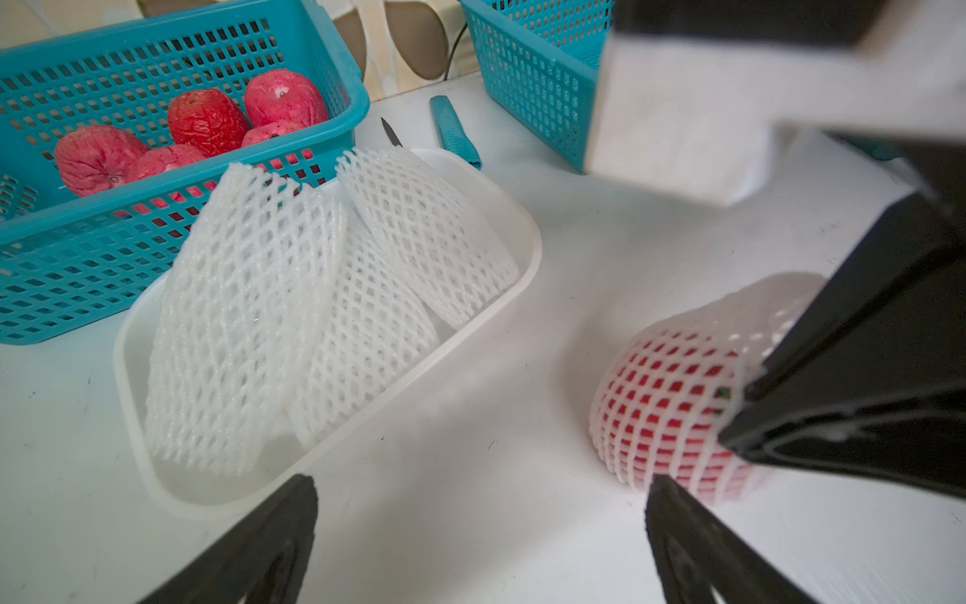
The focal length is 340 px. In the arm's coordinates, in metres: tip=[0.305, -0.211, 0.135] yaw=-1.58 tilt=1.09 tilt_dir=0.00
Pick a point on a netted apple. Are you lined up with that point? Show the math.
Netted apple: at (674, 407)
Where the gripper would land if lowered straight down: (482, 525)
Gap right in the image ~ 0.083 m
Gap up in the image ~ 0.035 m
Image right, in the arm's axes = (cos(yaw), sin(yaw)) = (cos(-1.58), sin(-1.58)) = (-0.009, -1.000)
Image up, in the arm's axes = (-sin(yaw), cos(yaw)) = (1.000, -0.009)
Move = gap right * image right + gap up * image up = 0.083 * (-0.009, -1.000) + 0.035 * (1.000, -0.009) = (0.034, -0.083) m
New position = tip + move = (0.305, -0.211) + (0.034, -0.083) = (0.339, -0.294) m
Distance to move = sqrt(0.034**2 + (-0.083)**2) = 0.090 m
Lined up (within 0.02 m)? 0.090 >= 0.02, so no
